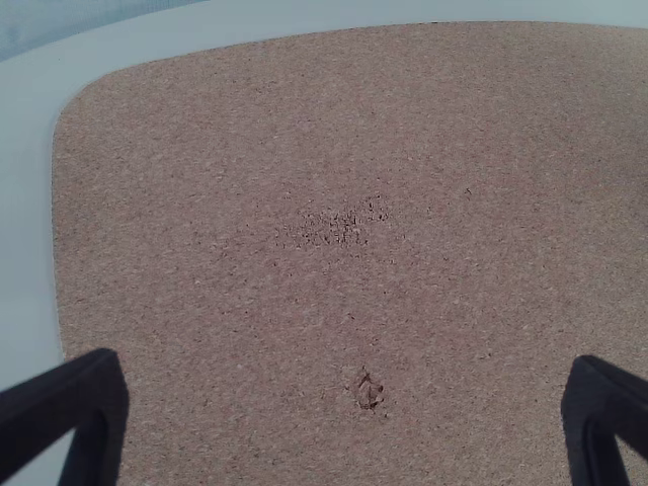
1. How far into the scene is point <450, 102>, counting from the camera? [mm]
273 millimetres
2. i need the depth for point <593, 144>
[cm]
27.5 centimetres
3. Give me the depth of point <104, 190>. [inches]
9.1 inches
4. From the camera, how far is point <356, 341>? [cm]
21.7 centimetres
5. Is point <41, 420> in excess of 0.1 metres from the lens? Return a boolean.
false
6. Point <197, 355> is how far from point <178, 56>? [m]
0.160 metres
